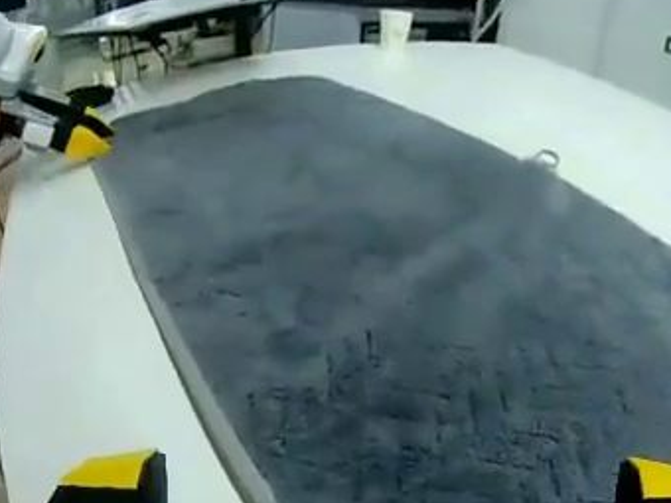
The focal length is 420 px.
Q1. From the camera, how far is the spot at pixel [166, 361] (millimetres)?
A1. 184 millimetres

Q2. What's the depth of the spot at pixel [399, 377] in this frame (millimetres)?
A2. 175 millimetres

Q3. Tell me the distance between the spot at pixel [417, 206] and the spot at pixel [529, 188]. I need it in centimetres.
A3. 10.9 centimetres

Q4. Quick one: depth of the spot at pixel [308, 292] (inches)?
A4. 8.6 inches

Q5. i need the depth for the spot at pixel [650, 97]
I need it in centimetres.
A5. 189.9 centimetres

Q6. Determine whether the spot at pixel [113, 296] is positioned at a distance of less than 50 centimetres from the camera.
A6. yes

